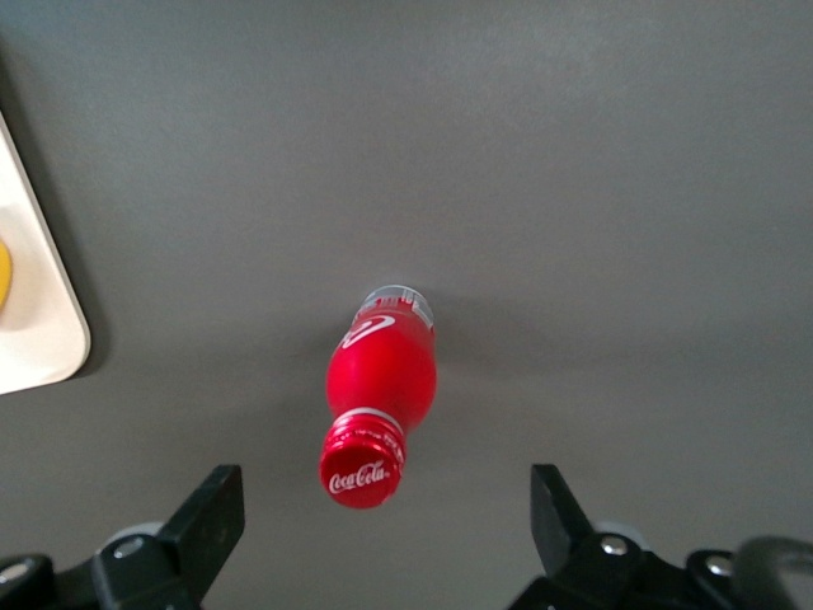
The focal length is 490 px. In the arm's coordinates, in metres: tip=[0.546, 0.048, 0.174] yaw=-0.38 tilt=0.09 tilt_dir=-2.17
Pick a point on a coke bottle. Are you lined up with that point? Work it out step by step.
Coke bottle: at (377, 386)
Spot straight below the gripper: (381, 473)
Gap right in the image ~ -0.004 m
Gap up in the image ~ 0.017 m
Image right, in the arm's axes = (cos(yaw), sin(yaw)) = (cos(-0.38), sin(-0.38)) = (0.929, -0.371)
Image up, in the arm's axes = (-sin(yaw), cos(yaw)) = (0.371, 0.929)
Move = gap right * image right + gap up * image up = -0.004 * (0.929, -0.371) + 0.017 * (0.371, 0.929) = (0.003, 0.017) m
Target = tip + move = (0.546, 0.048) + (0.003, 0.017) = (0.549, 0.065) m
Distance to move = sqrt(0.003**2 + 0.017**2) = 0.017 m
Lined up (within 0.02 m)? 0.017 < 0.02, so yes
